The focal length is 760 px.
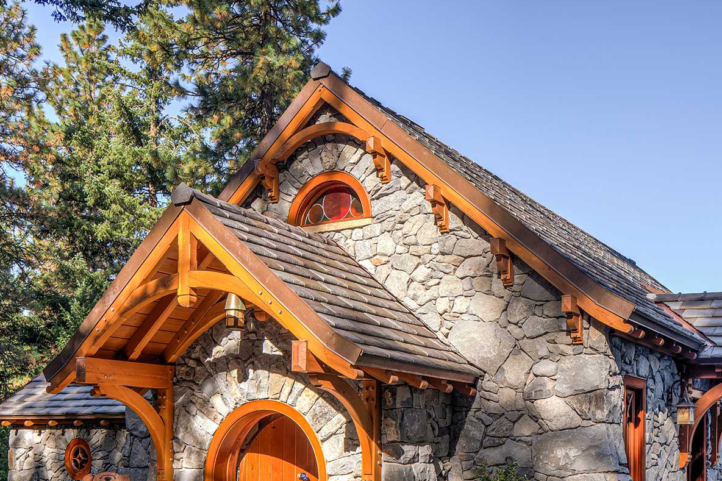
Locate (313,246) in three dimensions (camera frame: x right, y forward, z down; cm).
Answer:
(-59, 952, 8)

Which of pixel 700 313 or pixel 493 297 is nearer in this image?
pixel 493 297

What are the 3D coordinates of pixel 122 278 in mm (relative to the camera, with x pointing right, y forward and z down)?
(-2606, 8401, 424)

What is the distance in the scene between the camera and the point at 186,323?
9.30 meters

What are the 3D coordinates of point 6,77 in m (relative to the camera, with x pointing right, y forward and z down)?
(-10.25, 22.74, -4.67)

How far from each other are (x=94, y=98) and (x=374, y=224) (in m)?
17.9

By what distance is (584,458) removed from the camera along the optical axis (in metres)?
8.13

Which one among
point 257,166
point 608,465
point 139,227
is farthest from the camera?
point 139,227

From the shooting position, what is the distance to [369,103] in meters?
10.1

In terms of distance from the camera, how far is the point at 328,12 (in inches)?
840

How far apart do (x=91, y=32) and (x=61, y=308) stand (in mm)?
9178

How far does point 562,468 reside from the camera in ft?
27.0

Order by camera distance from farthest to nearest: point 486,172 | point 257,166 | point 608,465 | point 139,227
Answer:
1. point 139,227
2. point 486,172
3. point 257,166
4. point 608,465

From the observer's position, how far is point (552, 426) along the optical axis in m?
8.42

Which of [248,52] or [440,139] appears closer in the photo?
[440,139]

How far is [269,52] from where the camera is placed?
19.4 m

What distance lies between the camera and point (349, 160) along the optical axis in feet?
34.7

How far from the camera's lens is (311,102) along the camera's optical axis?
10.7 meters

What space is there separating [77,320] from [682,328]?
50.3 feet

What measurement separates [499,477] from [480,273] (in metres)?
2.45

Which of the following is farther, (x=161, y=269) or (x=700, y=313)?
(x=700, y=313)

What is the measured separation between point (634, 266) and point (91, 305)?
538 inches

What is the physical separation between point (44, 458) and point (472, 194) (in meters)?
8.75
